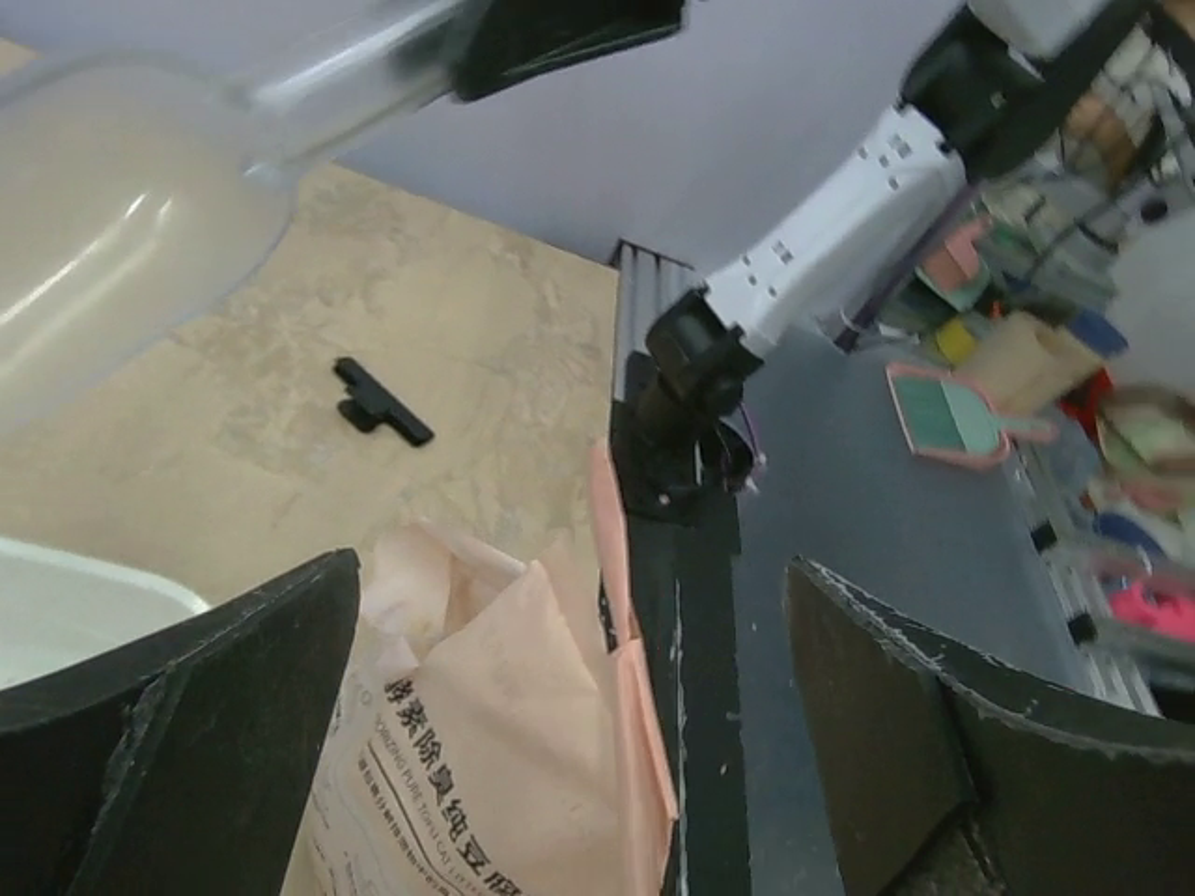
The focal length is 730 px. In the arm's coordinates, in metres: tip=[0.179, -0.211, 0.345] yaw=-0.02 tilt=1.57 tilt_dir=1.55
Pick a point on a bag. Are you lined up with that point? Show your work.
Bag: pixel (495, 764)
Where the gripper would land if lowered straight down: (447, 777)
Offset right in the image ≈ 0.012 m
Offset up in the image ≈ 0.000 m
Image right, in the arm's axes = (cos(yaw), sin(yaw)) = (cos(-0.02), sin(-0.02)) = (1.000, -0.020)
Image up, in the arm's axes = (-sin(yaw), cos(yaw)) = (0.020, 1.000)
Move = offset right · image right + offset up · image up = 0.012 · (1.000, -0.020) + 0.000 · (0.020, 1.000) = (0.012, 0.000) m
Target = tip + move = (0.179, -0.211) + (0.012, 0.000) = (0.191, -0.211) m
Distance to move = √(0.012² + 0.000²) = 0.012 m
Lined up (within 0.02 m)? 0.012 < 0.02, so yes
